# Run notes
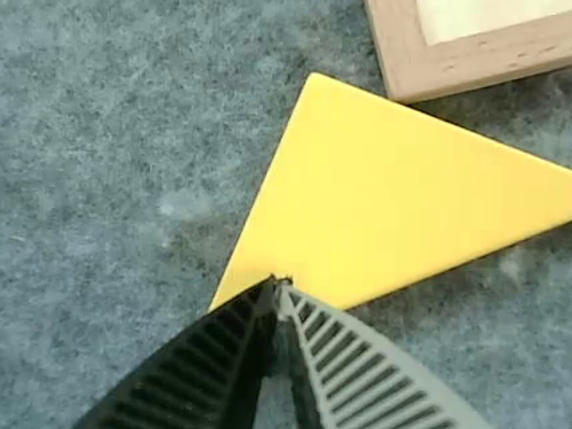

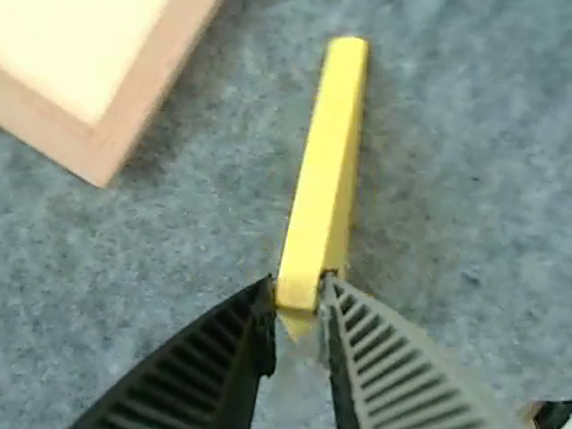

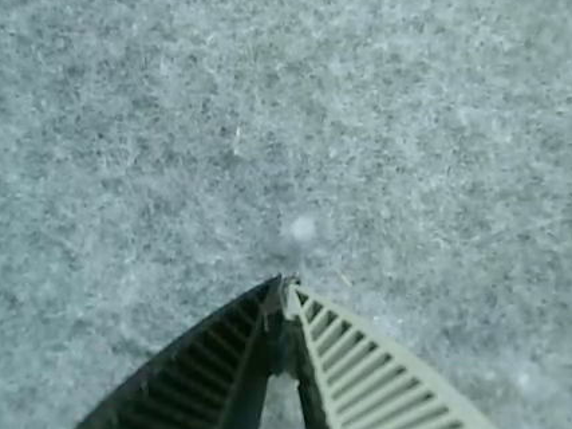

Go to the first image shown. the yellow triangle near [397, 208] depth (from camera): 118mm.
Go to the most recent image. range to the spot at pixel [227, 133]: 137mm.
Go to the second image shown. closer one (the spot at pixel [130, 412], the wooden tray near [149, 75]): The spot at pixel [130, 412].
